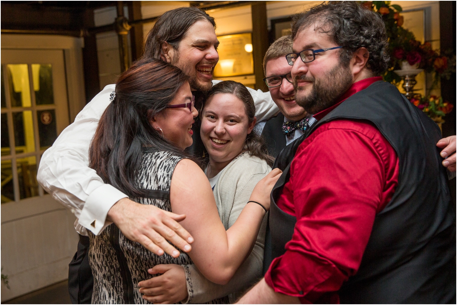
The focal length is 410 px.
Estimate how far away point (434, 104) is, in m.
2.988
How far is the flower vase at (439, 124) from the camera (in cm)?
306.8
